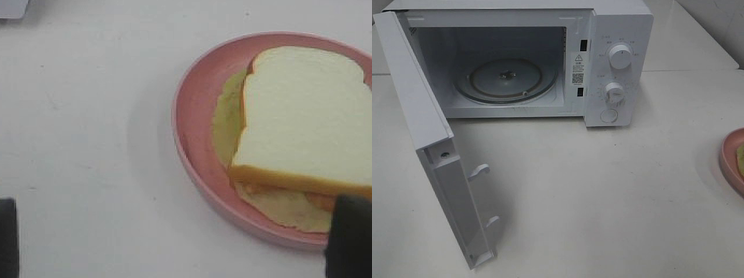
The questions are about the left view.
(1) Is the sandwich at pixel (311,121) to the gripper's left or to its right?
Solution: Right
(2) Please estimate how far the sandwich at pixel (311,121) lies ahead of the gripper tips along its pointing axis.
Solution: Around 10.3 in
